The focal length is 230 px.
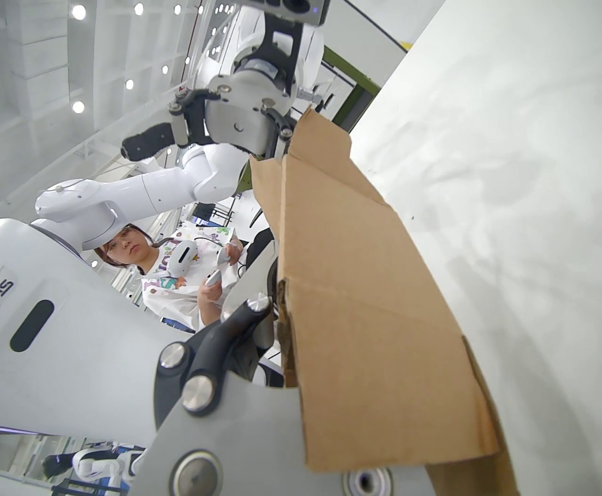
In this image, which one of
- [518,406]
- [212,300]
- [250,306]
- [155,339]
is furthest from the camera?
[212,300]

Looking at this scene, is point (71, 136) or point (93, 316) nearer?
point (93, 316)

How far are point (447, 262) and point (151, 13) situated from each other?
6.694 meters

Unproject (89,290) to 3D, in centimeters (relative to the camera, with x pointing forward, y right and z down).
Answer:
(33.5, -32.8, 8.9)

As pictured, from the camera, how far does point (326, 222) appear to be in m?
0.091

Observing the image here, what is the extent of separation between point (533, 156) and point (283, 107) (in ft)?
0.755

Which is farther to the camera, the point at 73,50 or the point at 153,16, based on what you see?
the point at 153,16

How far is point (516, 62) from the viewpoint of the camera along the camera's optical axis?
22.4cm

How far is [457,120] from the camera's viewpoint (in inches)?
11.00

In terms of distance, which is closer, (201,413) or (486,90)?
(201,413)

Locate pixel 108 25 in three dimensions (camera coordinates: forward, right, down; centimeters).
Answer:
(352.8, -333.0, -370.5)

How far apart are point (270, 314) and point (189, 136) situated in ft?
0.581

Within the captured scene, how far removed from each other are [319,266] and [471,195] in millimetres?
246

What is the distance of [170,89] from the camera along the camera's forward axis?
226.38 inches

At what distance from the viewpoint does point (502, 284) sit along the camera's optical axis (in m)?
0.179

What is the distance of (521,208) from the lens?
0.602 feet

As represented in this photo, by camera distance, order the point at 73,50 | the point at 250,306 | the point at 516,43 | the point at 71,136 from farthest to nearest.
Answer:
the point at 71,136 > the point at 73,50 > the point at 516,43 > the point at 250,306

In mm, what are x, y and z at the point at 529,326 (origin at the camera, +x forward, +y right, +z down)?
(152, 173, 69)

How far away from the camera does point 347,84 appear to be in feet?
3.298

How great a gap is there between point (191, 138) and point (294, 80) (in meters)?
0.122

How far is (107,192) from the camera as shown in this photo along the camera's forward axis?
440 millimetres

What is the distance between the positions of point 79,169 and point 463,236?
241.10 inches

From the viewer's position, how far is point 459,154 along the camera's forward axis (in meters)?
0.260
